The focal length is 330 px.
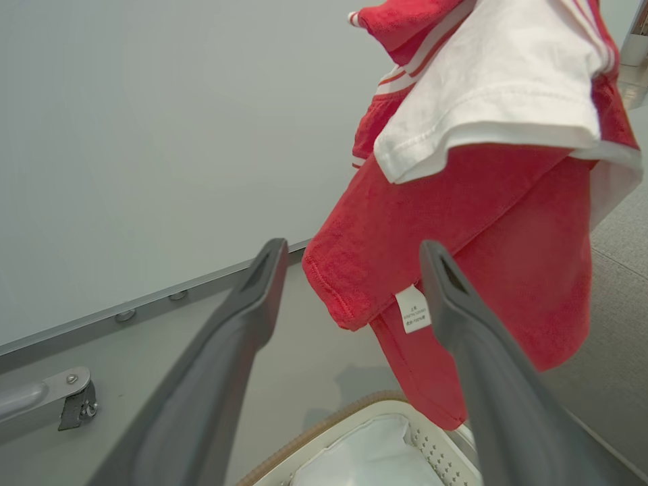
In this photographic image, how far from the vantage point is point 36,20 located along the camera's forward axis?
365mm

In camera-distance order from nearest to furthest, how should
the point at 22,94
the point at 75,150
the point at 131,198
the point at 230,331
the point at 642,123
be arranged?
the point at 230,331
the point at 22,94
the point at 75,150
the point at 131,198
the point at 642,123

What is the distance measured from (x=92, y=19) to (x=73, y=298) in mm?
439

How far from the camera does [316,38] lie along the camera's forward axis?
21.30 inches

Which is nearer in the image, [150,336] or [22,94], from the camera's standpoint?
[22,94]

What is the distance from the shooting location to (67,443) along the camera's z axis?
49.9 centimetres

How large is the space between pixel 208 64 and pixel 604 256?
58.7 cm

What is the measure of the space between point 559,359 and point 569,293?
5.6cm

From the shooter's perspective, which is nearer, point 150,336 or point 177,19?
point 177,19

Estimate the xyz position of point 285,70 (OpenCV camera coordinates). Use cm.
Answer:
(-6.5, -29.1, 54.4)

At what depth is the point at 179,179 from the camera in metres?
0.558

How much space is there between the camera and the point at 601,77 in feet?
0.416

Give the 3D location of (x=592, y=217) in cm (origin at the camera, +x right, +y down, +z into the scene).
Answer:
(15.6, -1.5, 17.8)

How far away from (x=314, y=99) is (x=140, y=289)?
48.5 cm

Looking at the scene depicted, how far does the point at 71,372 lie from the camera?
0.510 meters

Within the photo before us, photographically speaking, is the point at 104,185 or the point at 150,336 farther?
the point at 150,336

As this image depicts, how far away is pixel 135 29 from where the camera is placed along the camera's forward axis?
0.417 m

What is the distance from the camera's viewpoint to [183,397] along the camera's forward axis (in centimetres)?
6.1

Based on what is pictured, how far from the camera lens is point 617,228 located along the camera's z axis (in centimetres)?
36.9

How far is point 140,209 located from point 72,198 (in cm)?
9.2

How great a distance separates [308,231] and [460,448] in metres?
0.519

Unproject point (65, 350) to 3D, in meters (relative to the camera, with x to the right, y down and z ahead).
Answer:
(-0.479, 0.200, 0.623)

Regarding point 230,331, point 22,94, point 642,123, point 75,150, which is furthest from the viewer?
point 642,123
